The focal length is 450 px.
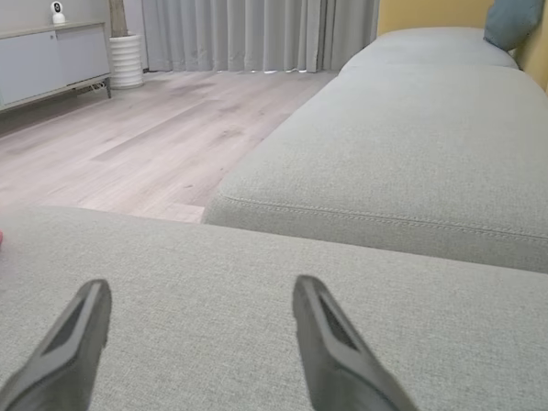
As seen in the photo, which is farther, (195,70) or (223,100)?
(195,70)

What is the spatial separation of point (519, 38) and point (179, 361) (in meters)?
1.814

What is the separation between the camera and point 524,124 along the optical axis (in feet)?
2.944

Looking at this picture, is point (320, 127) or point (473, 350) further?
point (320, 127)

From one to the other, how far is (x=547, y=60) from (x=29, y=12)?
2.836 metres

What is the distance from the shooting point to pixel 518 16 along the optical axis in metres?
1.673

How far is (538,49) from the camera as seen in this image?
1584 millimetres

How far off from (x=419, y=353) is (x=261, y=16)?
387.2cm

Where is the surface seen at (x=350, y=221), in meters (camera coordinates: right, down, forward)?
(0.098, 0.023, 0.620)

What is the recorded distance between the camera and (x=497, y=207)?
60.0 cm

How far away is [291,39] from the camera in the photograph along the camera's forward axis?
150.32 inches

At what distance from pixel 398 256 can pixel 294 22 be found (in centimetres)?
362.7

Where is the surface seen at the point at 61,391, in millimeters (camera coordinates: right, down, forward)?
(-37, 32, 72)

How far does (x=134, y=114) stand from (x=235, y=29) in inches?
62.42

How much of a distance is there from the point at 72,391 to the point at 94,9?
3893mm

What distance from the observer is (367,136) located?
79.5cm

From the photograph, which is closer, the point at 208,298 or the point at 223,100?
the point at 208,298

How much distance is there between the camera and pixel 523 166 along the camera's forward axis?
0.693m

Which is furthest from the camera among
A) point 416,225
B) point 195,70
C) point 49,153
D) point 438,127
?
point 195,70

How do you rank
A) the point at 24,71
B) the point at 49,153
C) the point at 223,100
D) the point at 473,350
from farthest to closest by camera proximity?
the point at 223,100, the point at 24,71, the point at 49,153, the point at 473,350

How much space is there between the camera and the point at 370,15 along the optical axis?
142.41 inches

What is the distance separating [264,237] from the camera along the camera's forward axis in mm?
494

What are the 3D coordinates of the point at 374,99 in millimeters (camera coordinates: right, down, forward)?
(213, -226, 1061)
